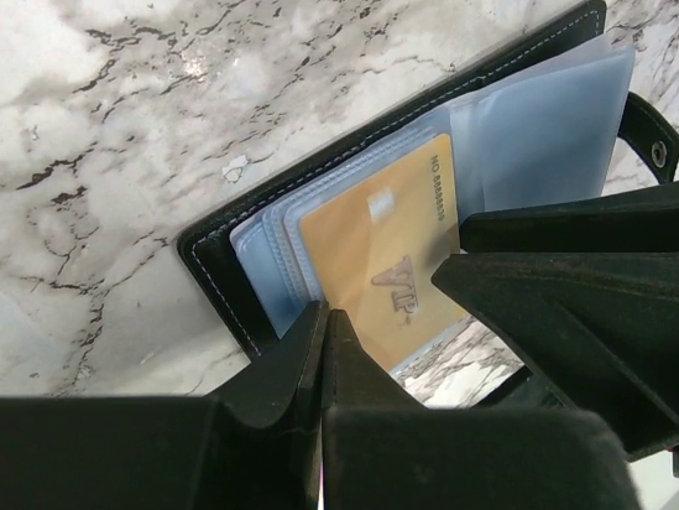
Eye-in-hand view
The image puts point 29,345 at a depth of 116mm.
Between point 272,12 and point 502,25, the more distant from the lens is point 502,25.
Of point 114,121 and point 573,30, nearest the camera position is point 114,121.
